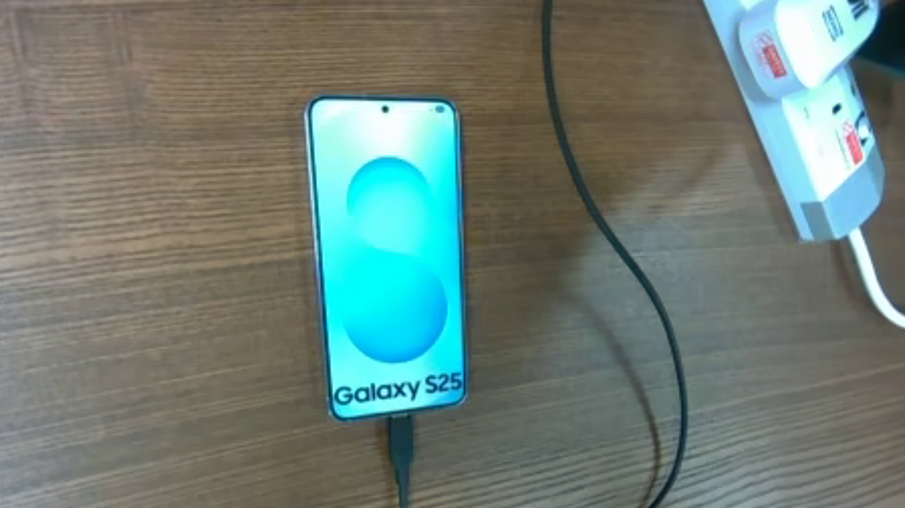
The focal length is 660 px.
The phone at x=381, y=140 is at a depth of 29 centimetres.
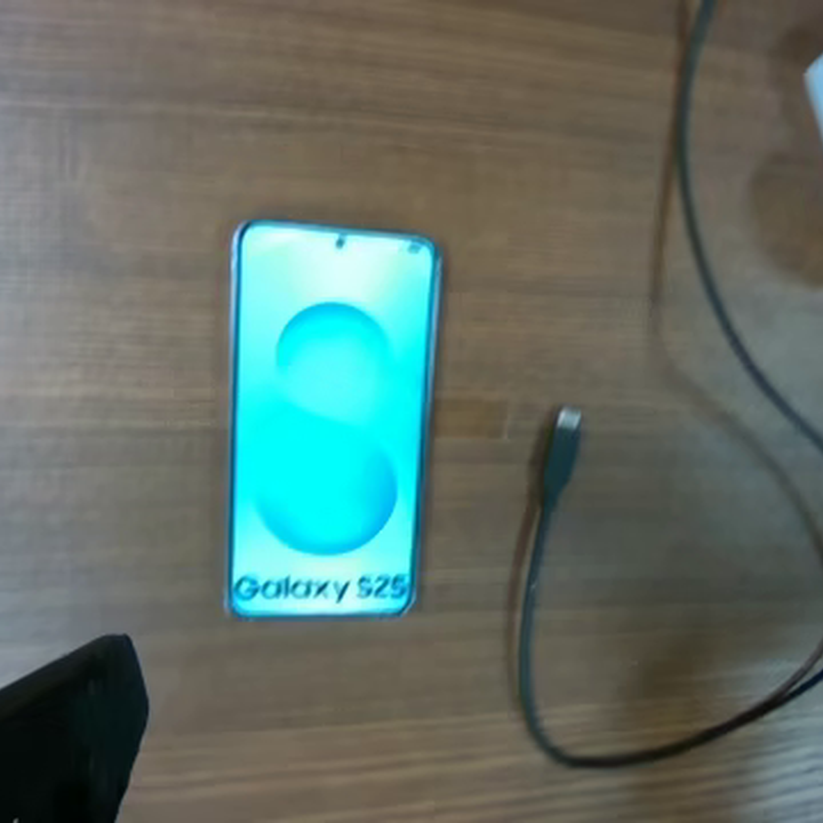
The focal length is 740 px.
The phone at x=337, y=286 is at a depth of 26 centimetres.
